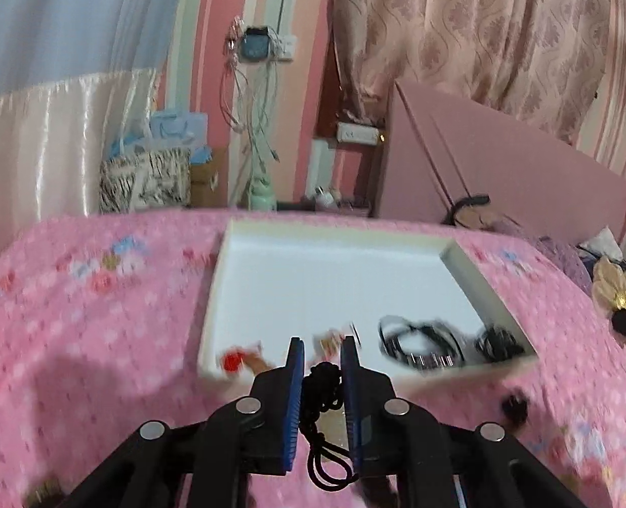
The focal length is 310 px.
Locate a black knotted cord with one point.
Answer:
[322, 388]

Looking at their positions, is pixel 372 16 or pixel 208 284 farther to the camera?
pixel 372 16

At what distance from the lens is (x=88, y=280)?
28.8 cm

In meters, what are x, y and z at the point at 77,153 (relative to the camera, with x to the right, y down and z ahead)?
(-0.425, -0.188, 0.427)

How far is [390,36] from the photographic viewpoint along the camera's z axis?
84.5 centimetres

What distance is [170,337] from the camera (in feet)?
0.85

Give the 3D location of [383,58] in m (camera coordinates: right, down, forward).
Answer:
(0.235, -0.677, 0.907)

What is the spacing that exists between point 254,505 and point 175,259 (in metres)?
0.29

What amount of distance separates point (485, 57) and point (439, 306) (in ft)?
3.68

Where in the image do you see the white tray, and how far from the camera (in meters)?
[473, 277], 0.383 meters

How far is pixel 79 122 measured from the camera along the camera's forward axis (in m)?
0.40

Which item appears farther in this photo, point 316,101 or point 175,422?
point 316,101

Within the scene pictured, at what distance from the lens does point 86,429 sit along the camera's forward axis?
0.16 m

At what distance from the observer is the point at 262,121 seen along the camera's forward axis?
0.99 m

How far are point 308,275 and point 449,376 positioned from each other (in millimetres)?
199

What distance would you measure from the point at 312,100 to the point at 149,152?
0.59 meters

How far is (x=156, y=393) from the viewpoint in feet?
0.68

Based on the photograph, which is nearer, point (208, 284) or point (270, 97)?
point (208, 284)

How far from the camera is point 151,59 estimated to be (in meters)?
0.78
